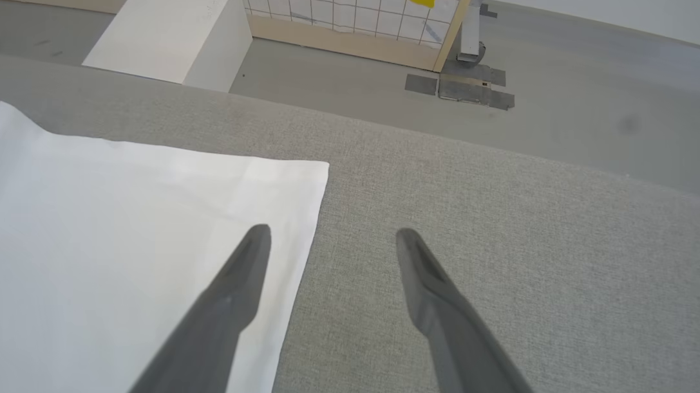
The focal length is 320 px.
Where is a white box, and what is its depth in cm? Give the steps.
Pixel: (171, 29)
Edges: (117, 15), (251, 41)
Size in the image = sqrt((251 - 117)^2 + (41 - 15)^2) = 136 px
Physical size: about 27.3 cm
Depth = focal length * physical size / size in the image = 320 * 27.3 / 136 = 64.2 cm
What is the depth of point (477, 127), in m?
0.648
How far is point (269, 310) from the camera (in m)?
0.208
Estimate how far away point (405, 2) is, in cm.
58.2
